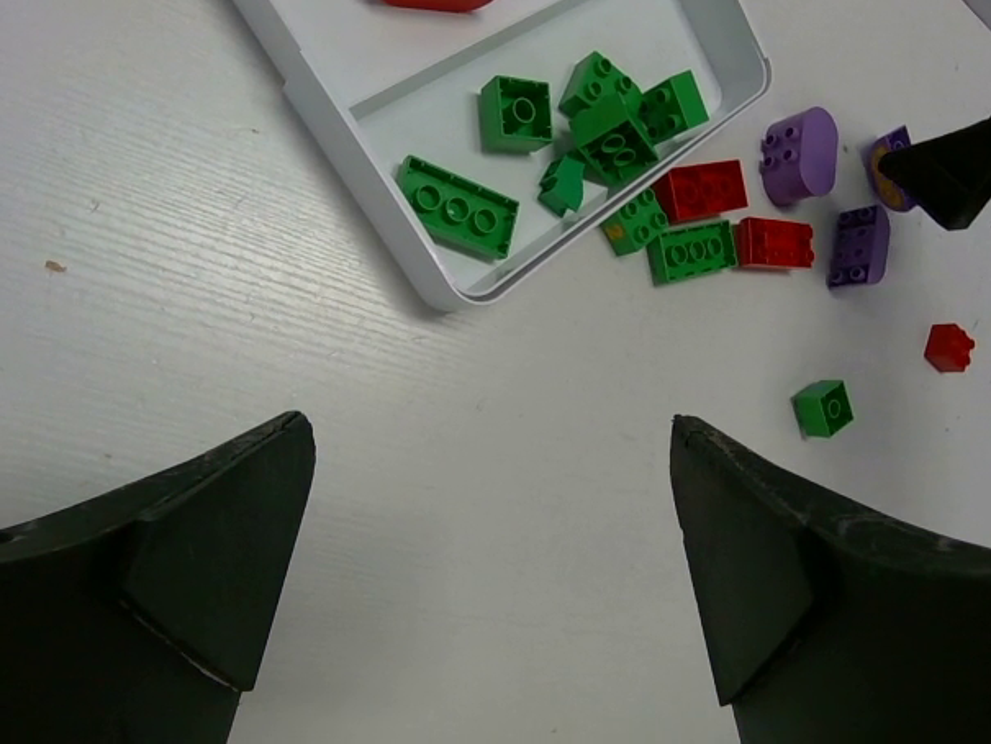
If grasping right here misses the green brick near [821, 403], was the gripper too far to the left or right in the camera view? Answer in JSON.
Answer: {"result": "left"}
Camera's-eye view: which sideways move, right or left, would risk hitting the green brick near [821, 403]? Answer in JSON.
Answer: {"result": "right"}
After turning this image 90 degrees to the right, is the purple brick near [798, 166] in the bottom or top half? Answer in JSON.
Answer: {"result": "bottom"}
In the camera view, which side of the purple brick near [798, 166], left or right, faces toward the gripper? Answer in JSON.
Answer: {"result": "left"}
